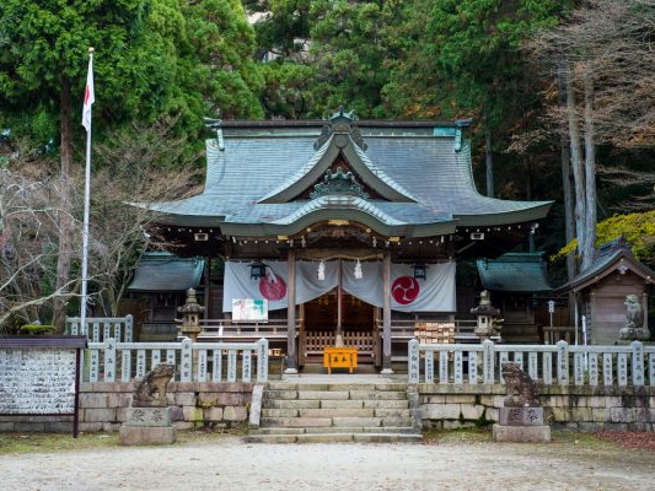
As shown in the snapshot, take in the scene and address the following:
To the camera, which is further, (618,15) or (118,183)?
(118,183)

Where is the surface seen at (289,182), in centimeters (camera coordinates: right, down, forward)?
(-81, -134, 1794)

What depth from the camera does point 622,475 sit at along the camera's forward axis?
30.7 feet

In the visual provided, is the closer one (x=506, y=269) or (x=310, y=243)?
(x=310, y=243)

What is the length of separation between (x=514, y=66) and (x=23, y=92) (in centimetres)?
1219

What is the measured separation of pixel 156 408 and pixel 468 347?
5.06m

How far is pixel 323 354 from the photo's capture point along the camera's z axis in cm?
1671

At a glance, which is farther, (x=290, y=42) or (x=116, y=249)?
(x=290, y=42)

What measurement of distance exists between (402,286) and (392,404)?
475cm

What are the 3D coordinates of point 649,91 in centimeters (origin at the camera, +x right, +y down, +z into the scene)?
(570, -273, 1484)

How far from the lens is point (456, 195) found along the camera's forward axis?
1904cm

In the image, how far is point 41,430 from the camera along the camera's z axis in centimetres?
1330

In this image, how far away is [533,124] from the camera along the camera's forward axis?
24675 mm

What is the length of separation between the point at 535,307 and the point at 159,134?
1097 centimetres

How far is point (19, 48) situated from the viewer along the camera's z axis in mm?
18957

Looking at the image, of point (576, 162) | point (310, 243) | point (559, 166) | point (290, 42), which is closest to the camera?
point (310, 243)

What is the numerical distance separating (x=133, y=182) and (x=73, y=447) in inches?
425

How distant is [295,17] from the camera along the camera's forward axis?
114 ft

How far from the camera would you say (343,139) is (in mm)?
17544

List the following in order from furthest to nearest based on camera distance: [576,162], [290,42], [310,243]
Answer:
1. [290,42]
2. [576,162]
3. [310,243]

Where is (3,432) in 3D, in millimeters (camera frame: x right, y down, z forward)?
(-5010, 2895, 13133)

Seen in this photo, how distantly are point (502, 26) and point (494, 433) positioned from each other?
448 inches

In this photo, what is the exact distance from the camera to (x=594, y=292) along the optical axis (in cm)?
1553
